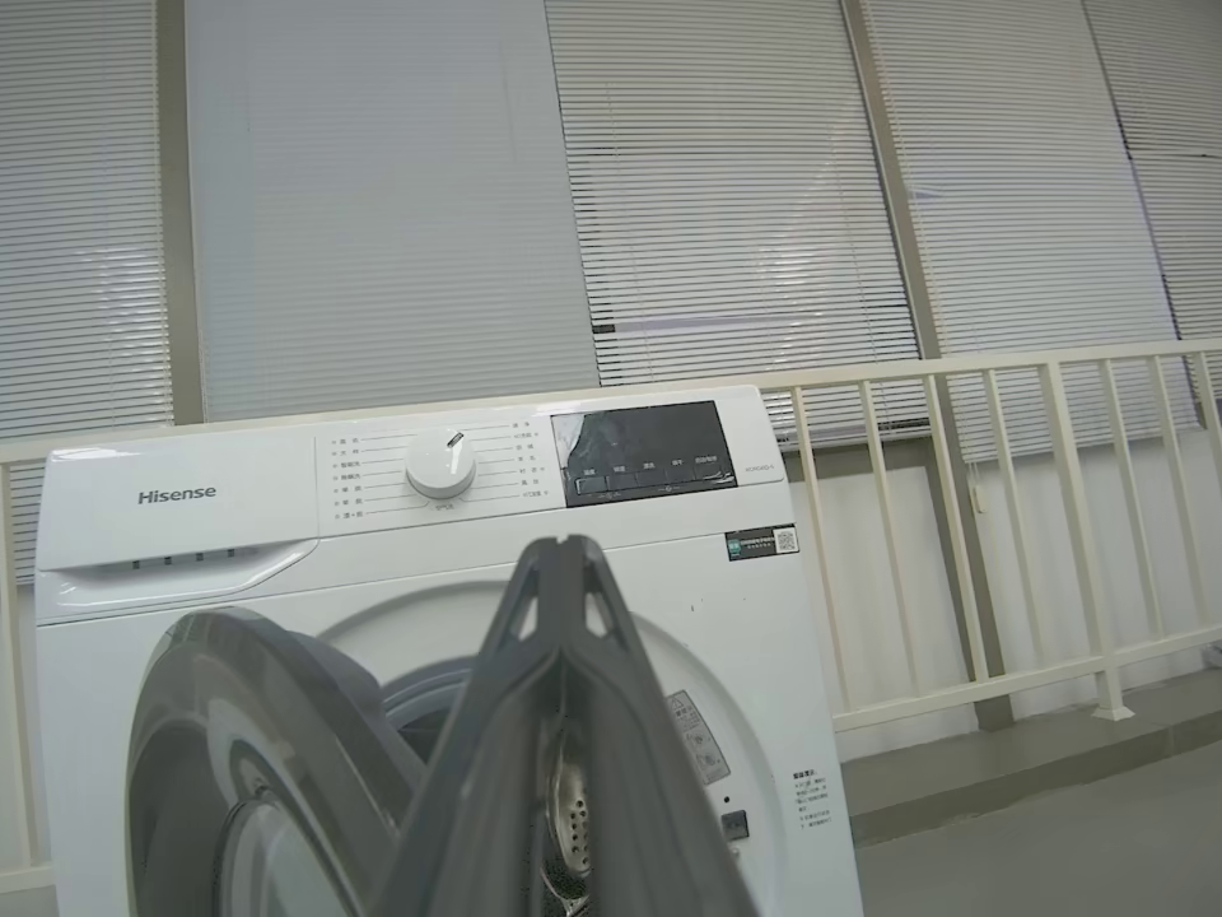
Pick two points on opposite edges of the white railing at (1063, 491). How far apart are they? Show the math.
True size ≈ 76.9 cm
Edges: (1054, 351), (1077, 678)
Size in pixels = √((1077 − 1054)² + (678 − 351)²) = 328 px
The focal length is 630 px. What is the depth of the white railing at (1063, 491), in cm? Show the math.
Depth = focal length × true size / size in pixels = 630 × 76.9 / 328 = 147.7 cm
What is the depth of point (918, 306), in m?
1.637
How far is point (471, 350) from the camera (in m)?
1.379
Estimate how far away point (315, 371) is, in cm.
130.3
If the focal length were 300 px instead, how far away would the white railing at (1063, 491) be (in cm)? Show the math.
Depth = focal length × true size / size in pixels = 300 × 76.9 / 328 = 70.3 cm
